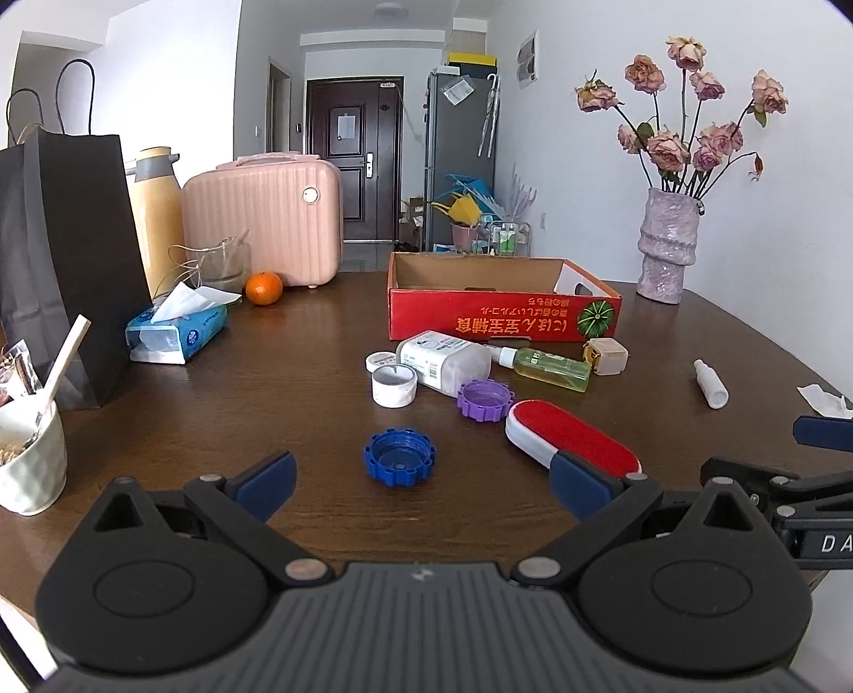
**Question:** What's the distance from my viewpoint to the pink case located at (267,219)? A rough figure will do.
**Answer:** 64 cm

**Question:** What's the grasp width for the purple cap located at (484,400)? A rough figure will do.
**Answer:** 5 cm

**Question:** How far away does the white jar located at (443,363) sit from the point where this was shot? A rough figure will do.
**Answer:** 39 cm

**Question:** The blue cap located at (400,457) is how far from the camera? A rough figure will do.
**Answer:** 32 cm

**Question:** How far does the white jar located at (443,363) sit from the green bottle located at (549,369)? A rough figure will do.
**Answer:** 12 cm

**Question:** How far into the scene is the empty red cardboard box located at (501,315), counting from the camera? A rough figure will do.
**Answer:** 52 cm

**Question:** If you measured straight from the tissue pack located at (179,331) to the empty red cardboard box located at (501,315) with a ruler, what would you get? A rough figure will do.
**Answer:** 42 cm

